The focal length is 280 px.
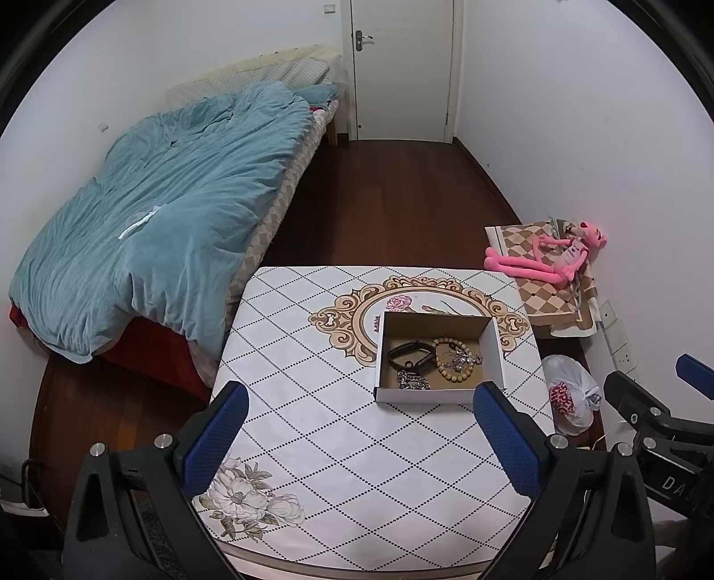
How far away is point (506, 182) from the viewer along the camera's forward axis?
133.3cm

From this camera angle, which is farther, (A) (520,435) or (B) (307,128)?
(B) (307,128)

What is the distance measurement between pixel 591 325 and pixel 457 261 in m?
0.67

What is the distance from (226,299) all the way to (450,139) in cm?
240.1

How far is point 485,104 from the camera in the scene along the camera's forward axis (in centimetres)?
133.1

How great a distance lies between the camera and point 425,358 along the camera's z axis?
1.287 ft

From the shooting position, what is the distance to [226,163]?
0.65 meters

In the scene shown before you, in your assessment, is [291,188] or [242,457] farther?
[291,188]

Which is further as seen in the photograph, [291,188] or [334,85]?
[334,85]

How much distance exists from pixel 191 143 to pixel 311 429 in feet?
4.60

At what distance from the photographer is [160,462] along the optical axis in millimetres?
52

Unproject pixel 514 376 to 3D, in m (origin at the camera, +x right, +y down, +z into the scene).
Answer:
(0.262, 0.124, 0.397)

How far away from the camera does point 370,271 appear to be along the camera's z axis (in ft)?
1.80

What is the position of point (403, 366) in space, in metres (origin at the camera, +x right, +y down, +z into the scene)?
(0.066, 0.095, 0.402)

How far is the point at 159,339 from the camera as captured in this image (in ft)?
1.55

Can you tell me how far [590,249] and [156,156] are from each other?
210.7 cm

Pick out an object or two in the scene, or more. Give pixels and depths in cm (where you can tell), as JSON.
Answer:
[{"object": "white door", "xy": [402, 67]}, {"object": "rumpled blue duvet", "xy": [147, 232], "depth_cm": 39.6}, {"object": "bed", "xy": [170, 214], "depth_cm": 43.4}]

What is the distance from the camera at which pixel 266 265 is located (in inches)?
47.29
